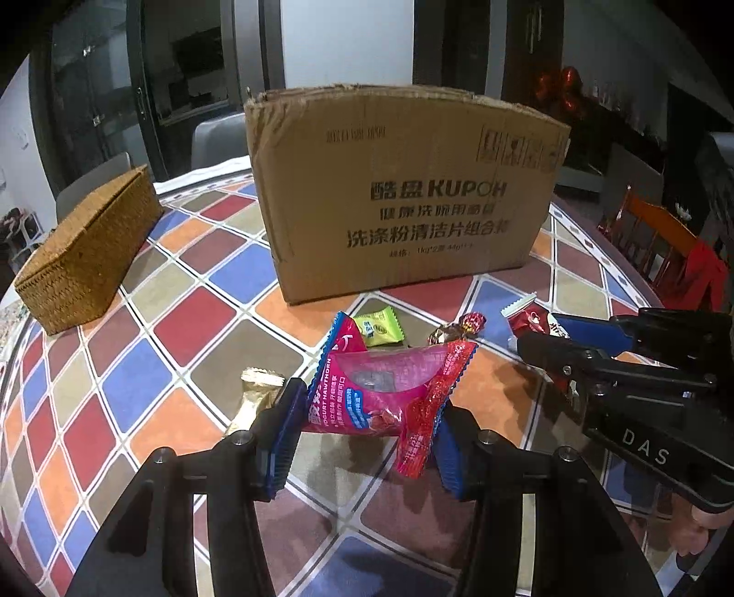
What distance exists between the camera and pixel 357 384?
103 mm

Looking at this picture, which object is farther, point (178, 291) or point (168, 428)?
point (178, 291)

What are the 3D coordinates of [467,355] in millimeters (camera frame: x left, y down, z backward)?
(-40, 16, -103)

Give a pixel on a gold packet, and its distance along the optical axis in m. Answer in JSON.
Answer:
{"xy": [255, 399], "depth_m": 0.156}

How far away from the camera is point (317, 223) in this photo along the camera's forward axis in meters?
0.167

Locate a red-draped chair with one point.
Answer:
(678, 256)

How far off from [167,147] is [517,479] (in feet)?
12.269

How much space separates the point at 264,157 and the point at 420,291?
0.513ft

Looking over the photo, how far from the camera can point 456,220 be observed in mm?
187

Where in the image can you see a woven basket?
(87, 256)

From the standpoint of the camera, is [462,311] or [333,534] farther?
[462,311]

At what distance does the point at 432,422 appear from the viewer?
3.55 inches

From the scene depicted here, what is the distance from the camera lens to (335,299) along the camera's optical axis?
0.732 ft

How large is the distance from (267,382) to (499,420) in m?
0.149

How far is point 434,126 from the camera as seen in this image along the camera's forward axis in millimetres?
131

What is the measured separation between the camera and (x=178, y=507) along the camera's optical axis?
5.0cm

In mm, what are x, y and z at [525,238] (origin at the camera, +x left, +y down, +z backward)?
(-144, -66, -216)

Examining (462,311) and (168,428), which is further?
(462,311)

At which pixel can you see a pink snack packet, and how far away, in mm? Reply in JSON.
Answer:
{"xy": [385, 391], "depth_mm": 98}

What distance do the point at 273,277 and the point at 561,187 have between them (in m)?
2.873

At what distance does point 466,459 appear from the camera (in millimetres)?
70
